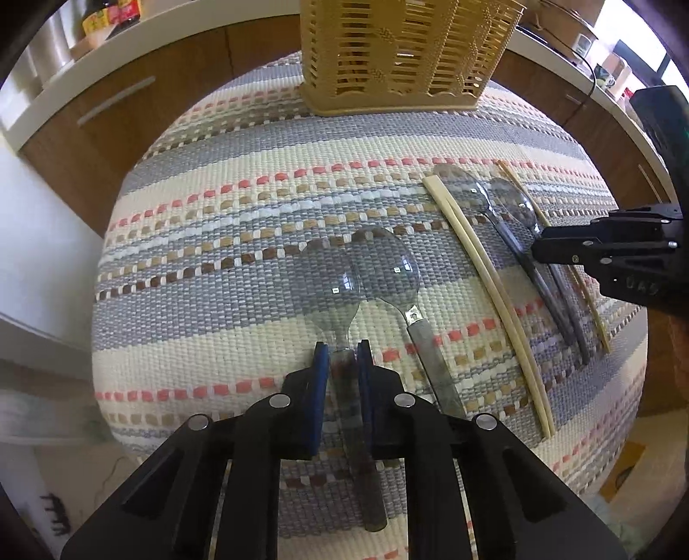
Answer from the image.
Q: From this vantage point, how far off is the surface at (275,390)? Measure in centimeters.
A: 12.2 cm
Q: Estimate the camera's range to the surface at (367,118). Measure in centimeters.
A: 19.1 cm
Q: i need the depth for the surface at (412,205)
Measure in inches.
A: 6.4 in
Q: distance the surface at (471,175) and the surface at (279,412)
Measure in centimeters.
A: 20.3 cm
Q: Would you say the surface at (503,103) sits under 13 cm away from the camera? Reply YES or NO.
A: NO
